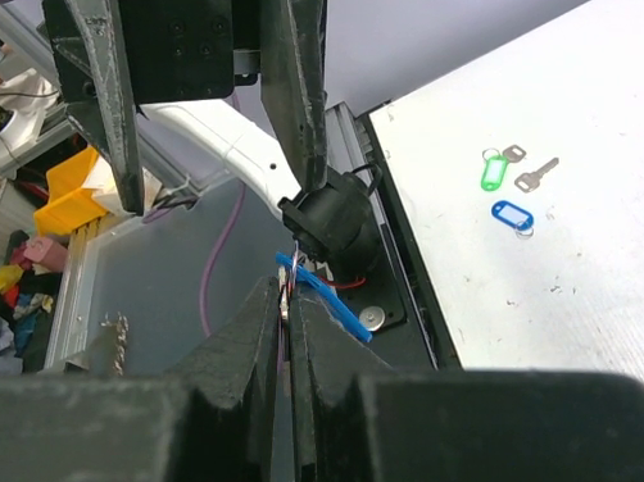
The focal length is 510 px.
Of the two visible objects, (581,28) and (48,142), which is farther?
(48,142)

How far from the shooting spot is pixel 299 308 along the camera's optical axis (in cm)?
11.7

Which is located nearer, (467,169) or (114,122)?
(114,122)

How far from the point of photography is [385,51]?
732mm

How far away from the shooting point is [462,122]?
661 millimetres

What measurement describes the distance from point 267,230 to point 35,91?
95.1cm

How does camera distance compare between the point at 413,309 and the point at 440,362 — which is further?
the point at 413,309

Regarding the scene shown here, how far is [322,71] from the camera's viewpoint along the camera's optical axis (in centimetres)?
13.5

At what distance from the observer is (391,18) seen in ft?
2.28

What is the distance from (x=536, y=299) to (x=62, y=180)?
0.88 meters

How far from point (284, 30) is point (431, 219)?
1.600ft

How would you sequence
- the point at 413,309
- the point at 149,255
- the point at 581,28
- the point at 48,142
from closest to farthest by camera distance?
the point at 413,309, the point at 581,28, the point at 149,255, the point at 48,142

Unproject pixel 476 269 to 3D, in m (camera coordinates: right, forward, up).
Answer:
(0.163, 0.546, -0.030)

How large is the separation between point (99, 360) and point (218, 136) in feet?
1.37

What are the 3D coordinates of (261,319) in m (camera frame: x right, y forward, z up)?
(-0.013, 0.108, -0.017)

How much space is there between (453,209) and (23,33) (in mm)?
573

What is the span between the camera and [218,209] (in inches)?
31.35

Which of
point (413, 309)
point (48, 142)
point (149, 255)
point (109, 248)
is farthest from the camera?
point (48, 142)

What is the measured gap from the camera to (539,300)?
0.50 metres

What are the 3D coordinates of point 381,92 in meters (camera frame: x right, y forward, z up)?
(0.093, 0.787, 0.231)

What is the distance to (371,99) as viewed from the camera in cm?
79.3

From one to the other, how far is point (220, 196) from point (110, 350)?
286mm

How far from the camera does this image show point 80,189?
881 millimetres
